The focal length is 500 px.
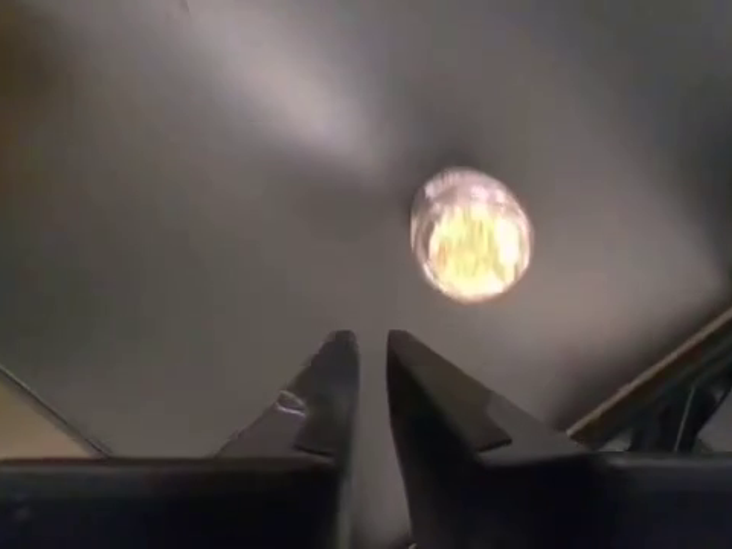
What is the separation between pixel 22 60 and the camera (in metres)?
0.210

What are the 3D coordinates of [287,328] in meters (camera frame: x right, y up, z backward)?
(-0.038, -0.026, -0.237)

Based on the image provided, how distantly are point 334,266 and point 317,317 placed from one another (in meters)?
0.027

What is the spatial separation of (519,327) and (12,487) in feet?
0.704

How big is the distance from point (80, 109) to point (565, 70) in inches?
8.14

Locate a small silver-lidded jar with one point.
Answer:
[471,234]

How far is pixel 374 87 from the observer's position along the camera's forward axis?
0.201m

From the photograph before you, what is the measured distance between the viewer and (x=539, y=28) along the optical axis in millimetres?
190

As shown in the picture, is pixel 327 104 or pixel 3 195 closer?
pixel 327 104

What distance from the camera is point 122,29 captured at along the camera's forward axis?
20.3 cm

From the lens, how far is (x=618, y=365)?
0.227 metres

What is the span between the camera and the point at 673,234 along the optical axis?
20.8cm

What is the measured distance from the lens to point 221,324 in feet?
0.787

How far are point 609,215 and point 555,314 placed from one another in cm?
4.7

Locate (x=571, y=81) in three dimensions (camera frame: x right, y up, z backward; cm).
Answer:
(7.9, 7.4, -19.4)

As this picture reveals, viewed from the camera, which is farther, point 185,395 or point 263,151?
point 185,395

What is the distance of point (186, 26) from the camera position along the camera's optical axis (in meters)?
0.200

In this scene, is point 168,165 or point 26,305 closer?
point 168,165
